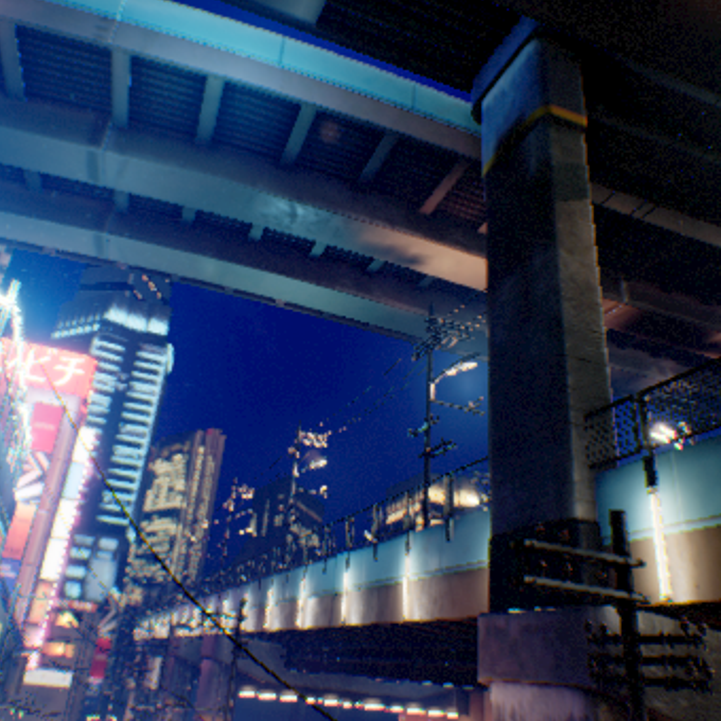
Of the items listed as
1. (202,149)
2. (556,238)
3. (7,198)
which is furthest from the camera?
(7,198)

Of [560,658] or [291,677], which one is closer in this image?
[560,658]

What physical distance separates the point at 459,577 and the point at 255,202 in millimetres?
14854

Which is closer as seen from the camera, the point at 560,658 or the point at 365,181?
the point at 560,658

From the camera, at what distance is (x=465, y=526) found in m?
18.7

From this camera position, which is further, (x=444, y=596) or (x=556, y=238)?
(x=444, y=596)

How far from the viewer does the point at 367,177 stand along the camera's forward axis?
25.3m

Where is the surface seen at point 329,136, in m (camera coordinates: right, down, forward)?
(-1.16, -8.16, 24.05)

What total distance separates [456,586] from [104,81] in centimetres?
1948

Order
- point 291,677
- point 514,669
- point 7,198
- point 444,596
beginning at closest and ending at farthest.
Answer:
point 514,669, point 444,596, point 7,198, point 291,677

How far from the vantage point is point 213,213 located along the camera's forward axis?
28.3 meters

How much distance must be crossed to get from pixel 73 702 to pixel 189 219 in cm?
6925

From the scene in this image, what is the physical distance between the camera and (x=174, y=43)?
69.7ft

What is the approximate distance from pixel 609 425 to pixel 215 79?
15986mm

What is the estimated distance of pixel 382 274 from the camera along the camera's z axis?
32.0 m

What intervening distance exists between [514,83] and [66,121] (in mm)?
15185

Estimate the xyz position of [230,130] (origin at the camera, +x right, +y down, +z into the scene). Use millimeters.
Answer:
(-4776, -8412, 23908)

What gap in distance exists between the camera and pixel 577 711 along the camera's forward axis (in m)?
12.6

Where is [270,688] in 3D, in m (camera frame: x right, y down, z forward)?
(-5.47, 19.24, 41.28)

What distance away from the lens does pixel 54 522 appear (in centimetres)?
5955

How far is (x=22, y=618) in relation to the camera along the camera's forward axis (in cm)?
5575

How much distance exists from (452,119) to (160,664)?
33.9 meters

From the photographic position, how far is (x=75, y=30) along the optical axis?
20.2 m
